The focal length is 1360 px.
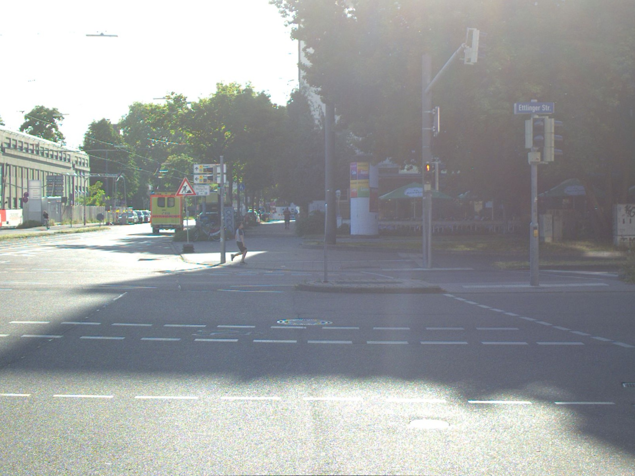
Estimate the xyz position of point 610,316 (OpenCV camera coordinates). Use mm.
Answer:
(4270, 1143, 19847)

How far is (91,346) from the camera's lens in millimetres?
15573

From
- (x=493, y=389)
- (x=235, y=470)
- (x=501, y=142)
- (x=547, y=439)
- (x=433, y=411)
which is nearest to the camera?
(x=235, y=470)

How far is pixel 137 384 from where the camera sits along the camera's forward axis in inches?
485

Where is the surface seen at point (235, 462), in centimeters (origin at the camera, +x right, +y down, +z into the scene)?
(-52, 141, 861)

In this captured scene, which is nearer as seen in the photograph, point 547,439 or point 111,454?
point 111,454

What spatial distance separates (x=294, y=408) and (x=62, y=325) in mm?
7898

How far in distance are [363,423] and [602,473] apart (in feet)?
7.25

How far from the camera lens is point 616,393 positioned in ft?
40.3

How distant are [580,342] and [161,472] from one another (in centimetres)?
934

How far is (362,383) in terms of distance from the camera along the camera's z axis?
12.6 meters

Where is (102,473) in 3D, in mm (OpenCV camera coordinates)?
(-1298, 1412, 8211)

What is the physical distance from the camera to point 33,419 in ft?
33.4

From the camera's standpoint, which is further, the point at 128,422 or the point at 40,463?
the point at 128,422

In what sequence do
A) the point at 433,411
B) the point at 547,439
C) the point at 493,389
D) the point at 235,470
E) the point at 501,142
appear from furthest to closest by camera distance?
the point at 501,142, the point at 493,389, the point at 433,411, the point at 547,439, the point at 235,470

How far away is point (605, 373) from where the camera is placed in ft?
45.1

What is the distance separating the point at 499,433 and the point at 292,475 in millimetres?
2270

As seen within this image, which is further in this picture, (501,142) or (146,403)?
(501,142)

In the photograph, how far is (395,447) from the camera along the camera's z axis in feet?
30.7

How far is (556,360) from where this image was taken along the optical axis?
1487 cm

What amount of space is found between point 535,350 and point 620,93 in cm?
2864

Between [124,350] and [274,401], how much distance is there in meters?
4.19

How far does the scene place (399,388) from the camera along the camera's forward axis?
40.6 ft
